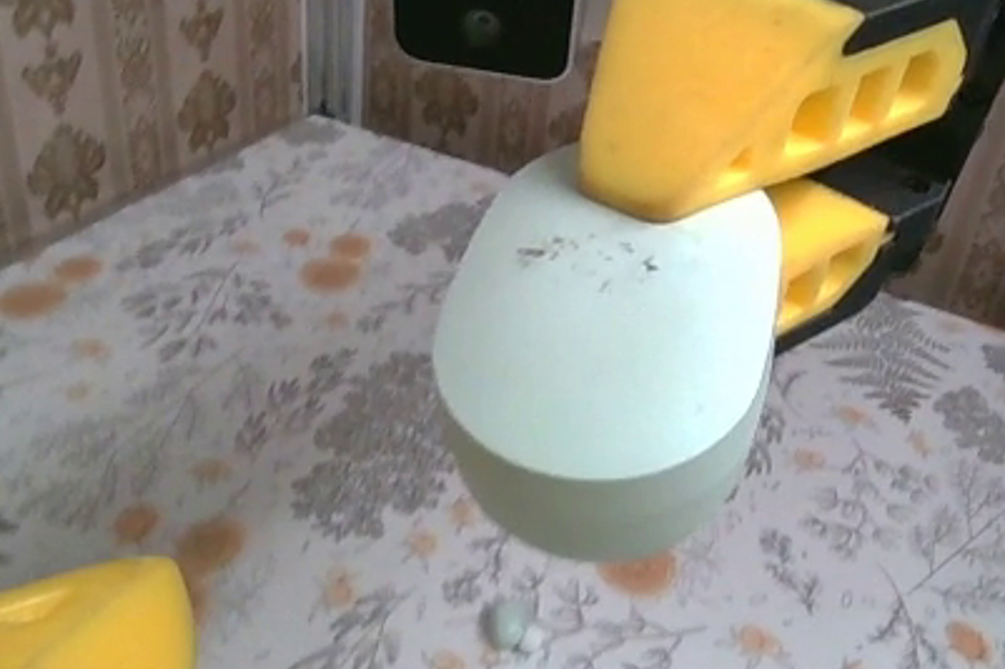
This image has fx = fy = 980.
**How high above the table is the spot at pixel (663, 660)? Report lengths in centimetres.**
It's 0.0 cm up.

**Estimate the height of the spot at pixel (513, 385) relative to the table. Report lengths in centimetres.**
It's 30.1 cm up.

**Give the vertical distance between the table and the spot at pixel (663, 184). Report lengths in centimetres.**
Its height is 31.7 cm.

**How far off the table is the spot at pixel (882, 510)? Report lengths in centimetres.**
It's 0.0 cm up.

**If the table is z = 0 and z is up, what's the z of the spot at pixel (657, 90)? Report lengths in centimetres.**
Its height is 32.6 cm.

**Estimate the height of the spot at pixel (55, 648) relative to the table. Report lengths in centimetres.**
Its height is 30.5 cm.

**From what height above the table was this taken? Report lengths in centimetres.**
It's 37.0 cm up.

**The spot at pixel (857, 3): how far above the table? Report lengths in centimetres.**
It's 33.9 cm up.

